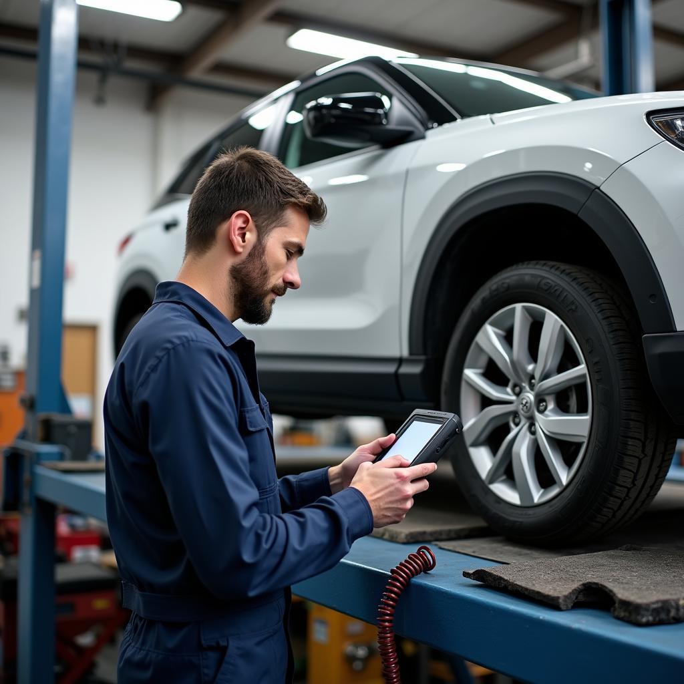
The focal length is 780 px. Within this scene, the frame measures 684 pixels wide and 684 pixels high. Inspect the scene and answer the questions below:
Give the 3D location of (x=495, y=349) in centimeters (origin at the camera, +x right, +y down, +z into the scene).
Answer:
(35, 2, 179)

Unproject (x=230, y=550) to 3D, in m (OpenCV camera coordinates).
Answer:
(-0.16, 0.30, 1.11)

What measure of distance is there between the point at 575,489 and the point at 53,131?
2750 mm

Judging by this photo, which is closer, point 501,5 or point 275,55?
point 501,5

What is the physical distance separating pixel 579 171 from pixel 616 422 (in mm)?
537

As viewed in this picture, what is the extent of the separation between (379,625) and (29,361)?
261 centimetres

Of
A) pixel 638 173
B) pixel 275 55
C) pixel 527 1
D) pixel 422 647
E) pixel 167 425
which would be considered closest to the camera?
pixel 167 425

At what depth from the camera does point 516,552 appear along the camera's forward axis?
1.68 meters

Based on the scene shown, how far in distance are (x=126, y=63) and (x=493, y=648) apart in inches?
441

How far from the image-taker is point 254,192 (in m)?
1.37

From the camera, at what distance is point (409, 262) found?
2109mm

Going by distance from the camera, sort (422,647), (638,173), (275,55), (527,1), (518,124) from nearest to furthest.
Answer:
(638,173) → (518,124) → (422,647) → (527,1) → (275,55)

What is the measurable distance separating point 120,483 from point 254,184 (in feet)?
1.83

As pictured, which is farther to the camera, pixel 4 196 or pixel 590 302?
pixel 4 196

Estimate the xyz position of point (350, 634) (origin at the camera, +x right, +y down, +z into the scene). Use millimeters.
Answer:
(50, 1740, 4645)

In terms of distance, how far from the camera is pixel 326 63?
10703 mm

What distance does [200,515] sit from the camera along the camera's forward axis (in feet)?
3.63

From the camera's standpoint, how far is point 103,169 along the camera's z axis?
36.3ft

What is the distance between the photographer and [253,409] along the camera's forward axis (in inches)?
51.3

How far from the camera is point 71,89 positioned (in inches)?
135

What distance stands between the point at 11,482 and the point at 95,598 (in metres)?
1.33

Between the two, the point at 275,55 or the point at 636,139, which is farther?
the point at 275,55

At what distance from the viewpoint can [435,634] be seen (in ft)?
4.55
